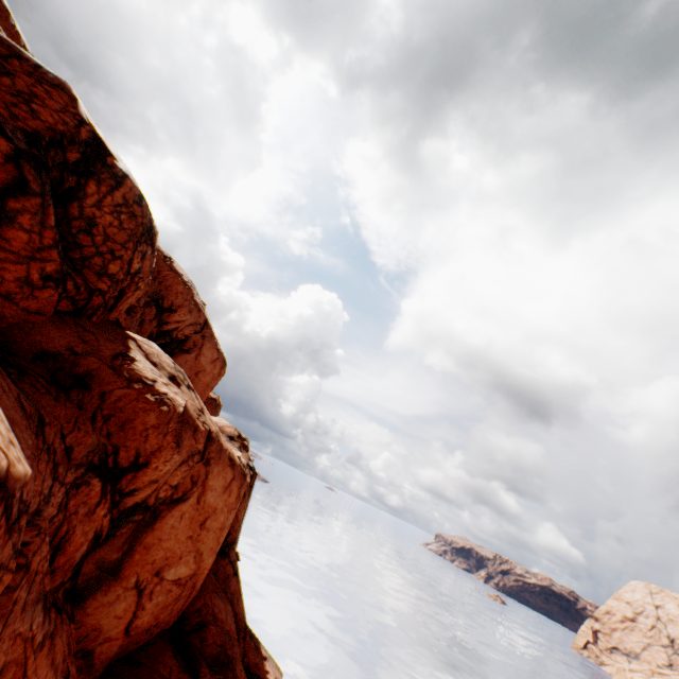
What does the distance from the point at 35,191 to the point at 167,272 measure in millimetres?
16956

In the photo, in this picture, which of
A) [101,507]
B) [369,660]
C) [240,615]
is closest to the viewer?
[101,507]

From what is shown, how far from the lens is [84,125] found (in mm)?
11734

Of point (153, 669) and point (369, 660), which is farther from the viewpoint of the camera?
point (369, 660)

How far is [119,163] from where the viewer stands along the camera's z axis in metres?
13.5

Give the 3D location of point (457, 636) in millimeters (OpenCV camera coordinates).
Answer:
(21538, 53989, 61812)

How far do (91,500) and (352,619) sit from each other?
4954 cm

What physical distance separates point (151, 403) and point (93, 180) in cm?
860

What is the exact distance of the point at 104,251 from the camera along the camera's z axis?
13414 millimetres

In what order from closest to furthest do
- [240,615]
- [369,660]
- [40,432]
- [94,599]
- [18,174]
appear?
[40,432]
[18,174]
[94,599]
[240,615]
[369,660]

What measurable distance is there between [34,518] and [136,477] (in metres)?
4.36

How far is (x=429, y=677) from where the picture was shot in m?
40.2

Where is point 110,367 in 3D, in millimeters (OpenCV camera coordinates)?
(-8634, 1062, 12820)

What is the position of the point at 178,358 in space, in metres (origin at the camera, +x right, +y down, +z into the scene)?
(-14.19, 1.64, 29.97)

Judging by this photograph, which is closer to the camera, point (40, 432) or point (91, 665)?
point (40, 432)

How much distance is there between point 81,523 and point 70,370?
5030 millimetres

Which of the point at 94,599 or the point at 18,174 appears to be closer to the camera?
the point at 18,174

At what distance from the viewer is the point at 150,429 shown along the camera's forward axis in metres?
13.0

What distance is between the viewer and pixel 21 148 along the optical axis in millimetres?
9523

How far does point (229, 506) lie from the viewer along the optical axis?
21.7m

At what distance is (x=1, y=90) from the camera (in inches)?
376

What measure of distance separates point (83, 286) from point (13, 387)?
22.6 feet

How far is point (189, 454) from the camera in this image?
16.2m
